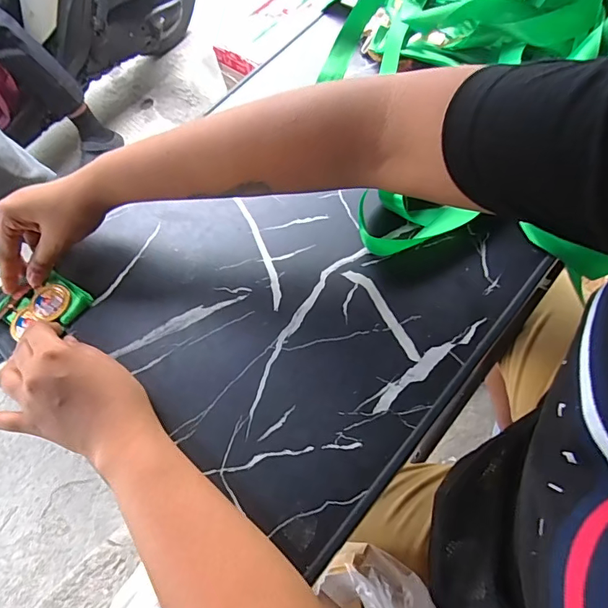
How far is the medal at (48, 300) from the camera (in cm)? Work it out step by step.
Edges: (30, 302), (70, 302)
True size ≈ 3.7 cm
Size in the image = 70 - 30 = 40 px
Focal length ≈ 450 px
Distance from the camera = focal length * true size / size in the image = 450 * 3.7 / 40 = 41.6 cm
